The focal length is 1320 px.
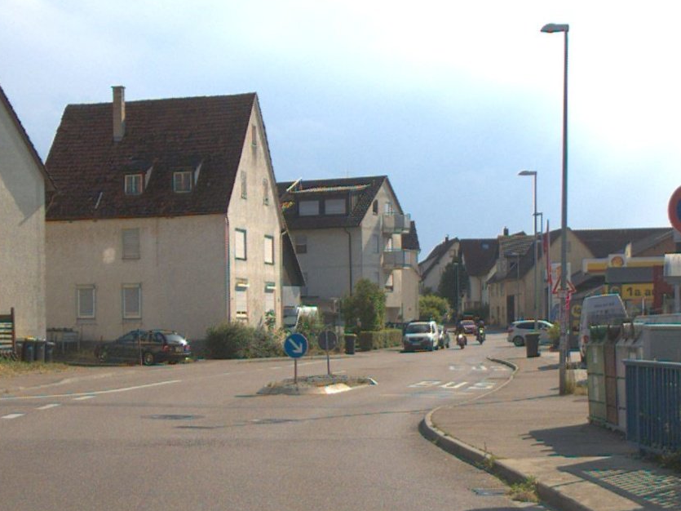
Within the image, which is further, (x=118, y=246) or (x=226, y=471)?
(x=118, y=246)

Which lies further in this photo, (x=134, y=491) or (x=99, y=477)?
(x=99, y=477)

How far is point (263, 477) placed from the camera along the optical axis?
1266cm

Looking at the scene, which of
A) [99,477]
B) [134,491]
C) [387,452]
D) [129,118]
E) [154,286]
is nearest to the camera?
[134,491]

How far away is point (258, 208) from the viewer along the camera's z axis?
6849 centimetres

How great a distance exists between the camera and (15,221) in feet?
164

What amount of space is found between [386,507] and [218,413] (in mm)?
13075

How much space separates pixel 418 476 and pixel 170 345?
44.5 metres

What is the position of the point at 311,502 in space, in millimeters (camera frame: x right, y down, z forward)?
(-237, 1947, 10825)

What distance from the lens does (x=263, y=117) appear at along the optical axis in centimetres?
6924

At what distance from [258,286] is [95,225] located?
358 inches

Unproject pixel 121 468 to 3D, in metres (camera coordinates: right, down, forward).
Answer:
(-2.28, 2.10, 13.52)

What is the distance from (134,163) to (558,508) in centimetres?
5544

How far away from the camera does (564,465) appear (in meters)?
13.0

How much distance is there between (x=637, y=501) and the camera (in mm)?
10344

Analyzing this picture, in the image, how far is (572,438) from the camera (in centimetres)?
1591

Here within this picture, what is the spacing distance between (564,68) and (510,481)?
19.7m

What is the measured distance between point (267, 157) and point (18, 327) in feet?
76.9

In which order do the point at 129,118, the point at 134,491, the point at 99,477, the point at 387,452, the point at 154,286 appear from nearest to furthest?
1. the point at 134,491
2. the point at 99,477
3. the point at 387,452
4. the point at 154,286
5. the point at 129,118

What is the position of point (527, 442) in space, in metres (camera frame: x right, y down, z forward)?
(2.19, 2.09, 15.54)

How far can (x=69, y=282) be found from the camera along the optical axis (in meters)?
64.5

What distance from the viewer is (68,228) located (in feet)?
212

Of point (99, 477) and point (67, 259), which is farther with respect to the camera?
point (67, 259)
